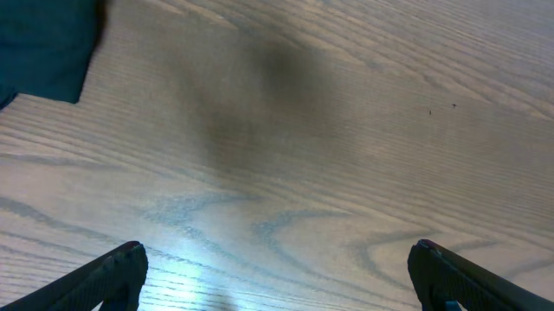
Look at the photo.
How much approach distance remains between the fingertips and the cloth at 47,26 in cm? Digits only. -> 21.0
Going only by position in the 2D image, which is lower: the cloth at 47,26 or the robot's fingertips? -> the robot's fingertips
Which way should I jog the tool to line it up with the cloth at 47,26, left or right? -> left
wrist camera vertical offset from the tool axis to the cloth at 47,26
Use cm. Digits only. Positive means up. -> 6.7
